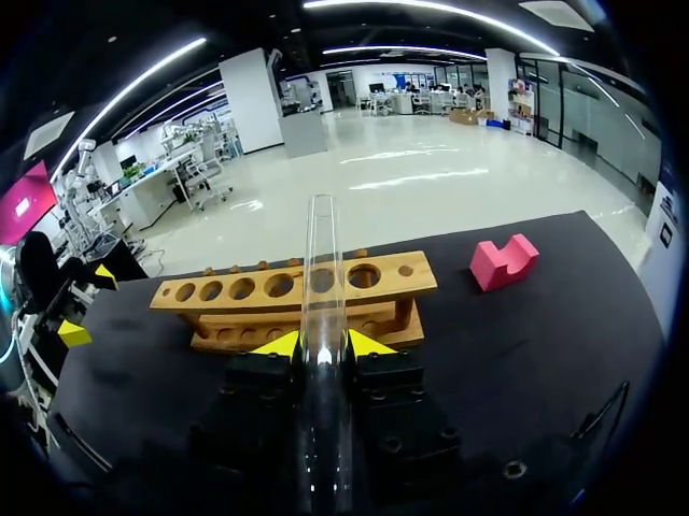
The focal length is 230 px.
### From the viewpoint of this shot, is the pink block at column 503, row 261 under 3 inches away?
Nope

### Measure the surface at column 390, row 361 to the wooden rack at column 292, row 296, straight line.
3.2 inches

### So how far away from us is the surface at column 479, row 260 in this picture?
8.4 inches

### What's the z-distance of the wooden rack at column 292, row 296 from the camera?
5.7 inches

### Nearer to camera: the surface at column 419, row 304, or the surface at column 321, row 334?
The surface at column 321, row 334

### Give me the depth of the surface at column 390, row 361.
3.2 inches

### The surface at column 328, row 364 or the surface at column 250, row 414: which one is nearer the camera?
The surface at column 250, row 414

